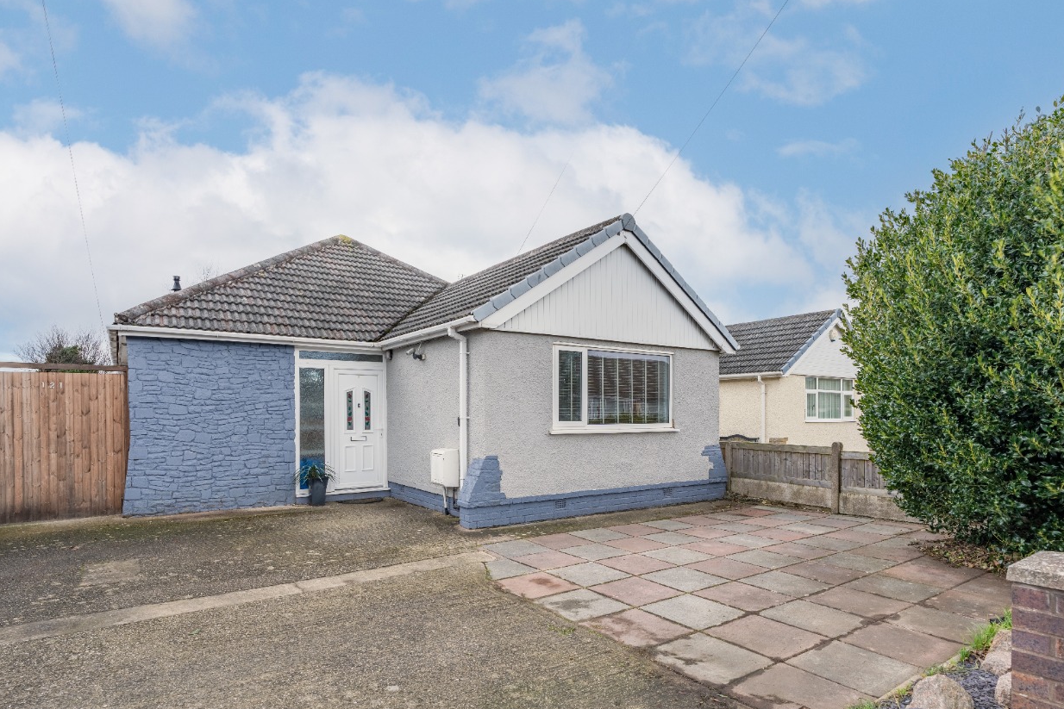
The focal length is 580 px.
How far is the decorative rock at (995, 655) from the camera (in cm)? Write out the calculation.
Opposite edges: (1011, 630), (991, 672)
Physical size ≈ 28.9 cm
Size in pixels = √((1011 - 991)² + (672 - 630)²) = 47 px
Distance from the camera = focal length · physical size / size in pixels = 580 · 28.9 / 47 = 356.6 cm
